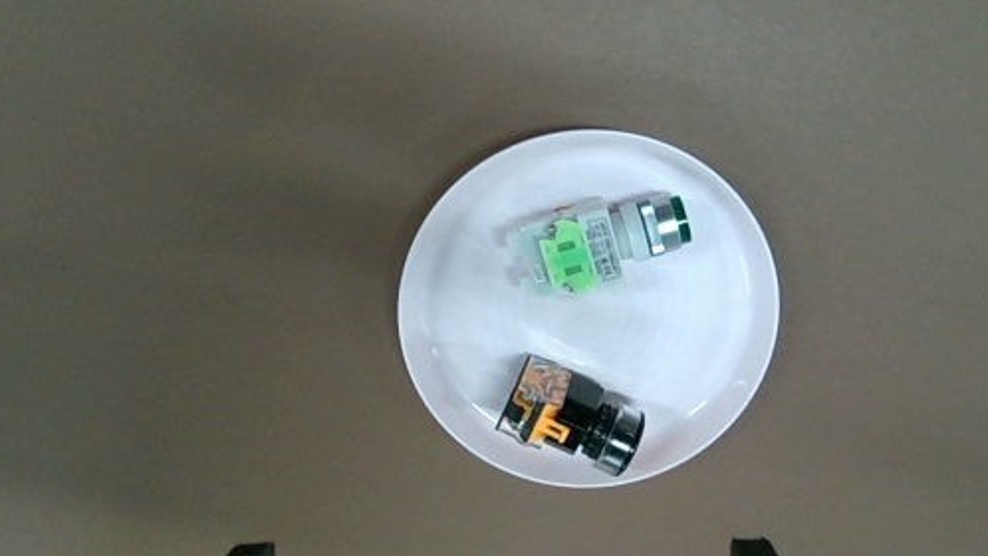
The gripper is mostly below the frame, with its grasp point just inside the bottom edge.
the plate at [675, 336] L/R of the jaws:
right
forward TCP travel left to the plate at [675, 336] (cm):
23
